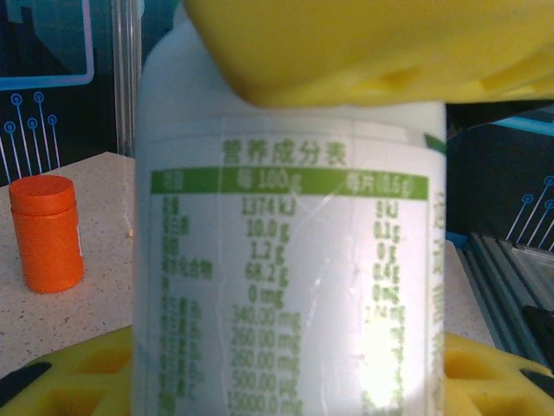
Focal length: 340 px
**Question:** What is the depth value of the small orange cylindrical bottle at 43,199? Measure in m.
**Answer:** 0.295

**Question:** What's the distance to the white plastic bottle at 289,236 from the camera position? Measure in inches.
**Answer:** 1.7

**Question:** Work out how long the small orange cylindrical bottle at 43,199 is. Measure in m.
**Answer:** 0.115

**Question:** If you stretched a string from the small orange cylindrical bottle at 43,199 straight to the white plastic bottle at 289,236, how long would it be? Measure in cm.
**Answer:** 32.7

